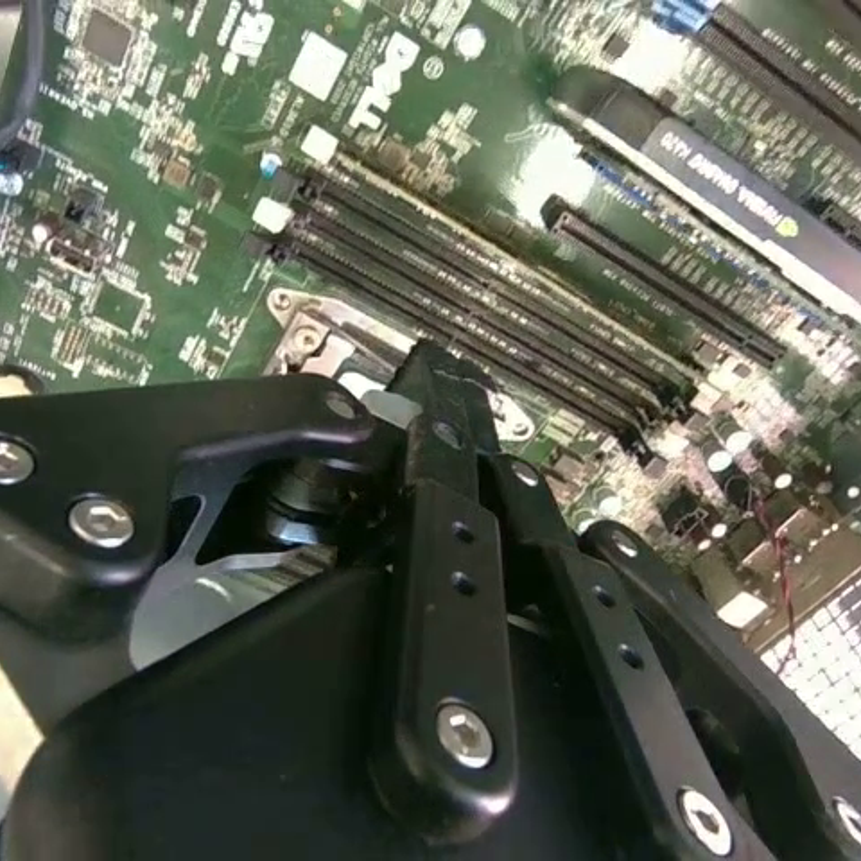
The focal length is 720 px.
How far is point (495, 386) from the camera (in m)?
0.24
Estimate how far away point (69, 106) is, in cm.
20.0
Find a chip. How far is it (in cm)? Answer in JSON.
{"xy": [104, 36], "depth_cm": 19.1}
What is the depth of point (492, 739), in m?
0.06
